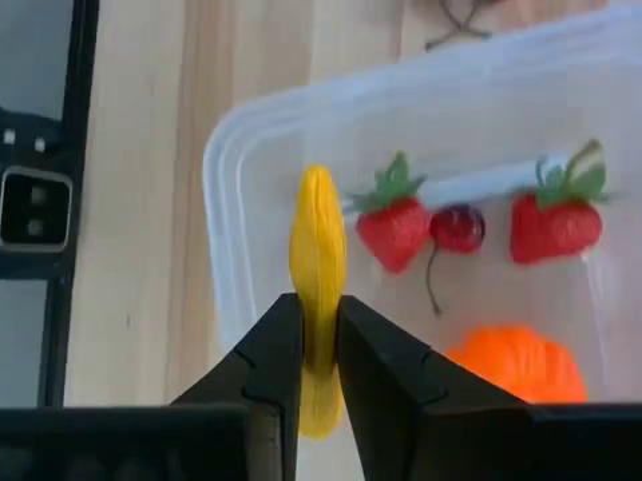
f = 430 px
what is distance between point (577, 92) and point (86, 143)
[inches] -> 11
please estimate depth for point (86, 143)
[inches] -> 10
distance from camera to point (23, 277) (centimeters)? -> 24
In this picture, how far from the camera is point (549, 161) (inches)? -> 8
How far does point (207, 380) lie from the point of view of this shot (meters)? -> 0.06
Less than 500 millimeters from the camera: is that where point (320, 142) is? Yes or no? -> yes
